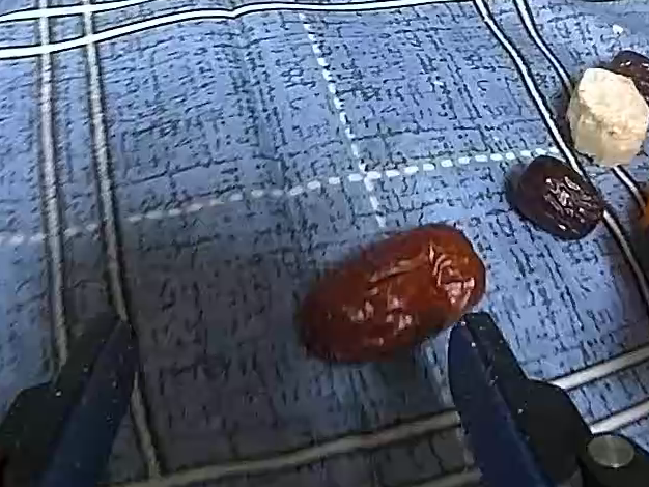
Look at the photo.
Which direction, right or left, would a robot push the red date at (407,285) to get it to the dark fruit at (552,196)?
right
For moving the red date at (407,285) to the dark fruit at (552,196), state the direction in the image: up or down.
up
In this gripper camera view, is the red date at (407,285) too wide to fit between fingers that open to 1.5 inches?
Nope
